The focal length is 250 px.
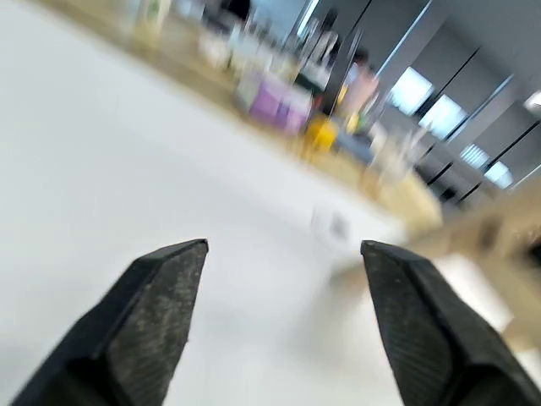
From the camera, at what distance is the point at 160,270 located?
0.223 ft

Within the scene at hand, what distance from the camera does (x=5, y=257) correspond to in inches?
5.06

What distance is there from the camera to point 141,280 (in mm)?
63

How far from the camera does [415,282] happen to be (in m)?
0.064

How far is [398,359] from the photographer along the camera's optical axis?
7.1cm

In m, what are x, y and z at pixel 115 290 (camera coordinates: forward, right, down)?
(0.061, -0.039, 0.016)

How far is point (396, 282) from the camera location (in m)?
0.072

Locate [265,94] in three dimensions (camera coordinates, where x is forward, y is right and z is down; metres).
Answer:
(0.513, -0.026, -0.257)

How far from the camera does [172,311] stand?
7.4 centimetres

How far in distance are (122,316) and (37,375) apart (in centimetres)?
1.7

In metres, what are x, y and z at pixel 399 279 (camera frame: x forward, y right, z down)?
(0.071, 0.033, 0.016)

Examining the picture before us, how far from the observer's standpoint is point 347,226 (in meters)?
0.370

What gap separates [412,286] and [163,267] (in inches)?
2.56

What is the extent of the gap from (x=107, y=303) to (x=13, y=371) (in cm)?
9.1

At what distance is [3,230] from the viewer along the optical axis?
13.7 centimetres

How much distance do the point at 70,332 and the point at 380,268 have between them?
0.274ft
